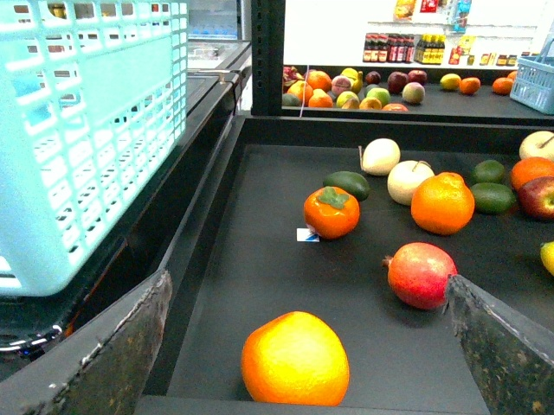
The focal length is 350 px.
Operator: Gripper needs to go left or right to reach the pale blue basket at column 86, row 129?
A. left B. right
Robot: A
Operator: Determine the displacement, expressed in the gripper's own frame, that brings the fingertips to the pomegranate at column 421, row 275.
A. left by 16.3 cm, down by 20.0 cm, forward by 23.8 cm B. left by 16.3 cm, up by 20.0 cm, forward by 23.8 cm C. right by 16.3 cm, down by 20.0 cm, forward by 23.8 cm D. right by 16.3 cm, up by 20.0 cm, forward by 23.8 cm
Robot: C
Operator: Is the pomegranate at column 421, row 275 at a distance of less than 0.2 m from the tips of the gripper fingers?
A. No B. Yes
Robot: A
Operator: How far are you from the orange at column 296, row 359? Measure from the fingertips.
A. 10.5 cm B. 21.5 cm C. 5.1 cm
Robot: B
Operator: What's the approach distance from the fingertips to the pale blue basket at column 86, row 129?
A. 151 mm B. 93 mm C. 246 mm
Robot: A
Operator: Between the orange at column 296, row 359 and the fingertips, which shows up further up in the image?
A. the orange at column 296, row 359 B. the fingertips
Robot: B
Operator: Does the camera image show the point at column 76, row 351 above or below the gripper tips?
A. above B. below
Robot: B
